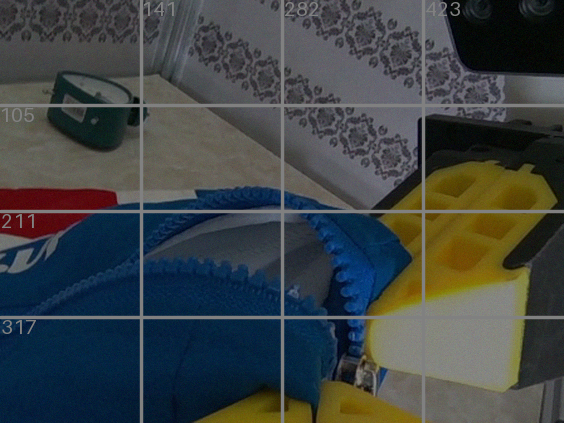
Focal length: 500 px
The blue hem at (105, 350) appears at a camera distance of 92 mm.
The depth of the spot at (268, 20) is 766 mm.
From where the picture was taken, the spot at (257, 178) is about 668 mm away.
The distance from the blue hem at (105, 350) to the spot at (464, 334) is 77 mm.
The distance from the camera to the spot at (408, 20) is 660 mm.
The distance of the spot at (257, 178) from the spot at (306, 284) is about 569 mm.
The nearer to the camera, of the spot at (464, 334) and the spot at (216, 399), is the spot at (216, 399).
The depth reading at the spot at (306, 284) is 104 mm.
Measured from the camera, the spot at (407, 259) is 122 mm away.
